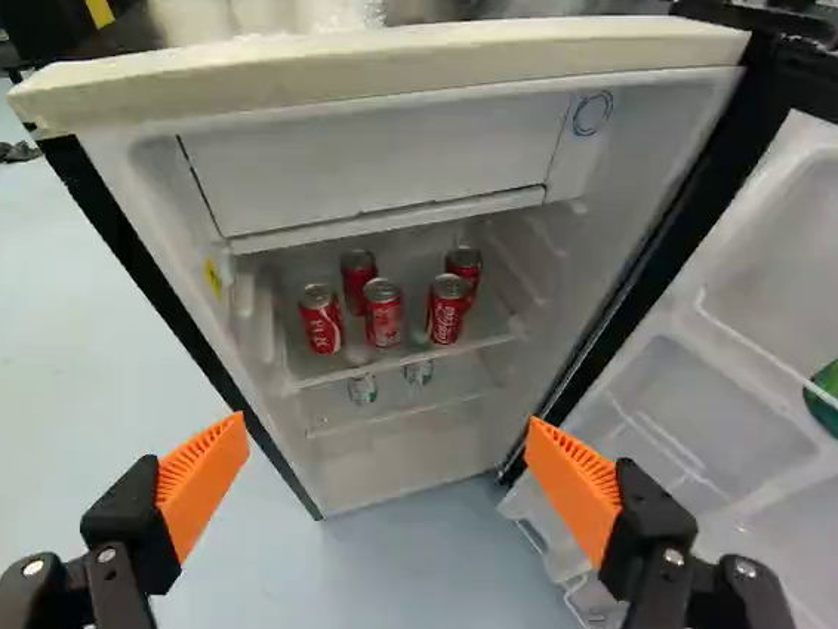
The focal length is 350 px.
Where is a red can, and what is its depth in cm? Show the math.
Location: (319, 302)
Endpoints: (314, 285), (329, 353)
Span in pixels = √((329 - 314)² + (353 - 285)²) = 70 px
Actual span ≈ 10.6 cm
Distance from the camera = focal length · actual span / span in pixels = 350 · 10.6 / 70 = 53.0 cm
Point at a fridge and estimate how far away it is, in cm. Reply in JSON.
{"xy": [640, 169], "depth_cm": 32.2}
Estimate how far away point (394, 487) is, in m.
0.783
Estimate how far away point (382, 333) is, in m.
0.535
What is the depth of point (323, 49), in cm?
18.2
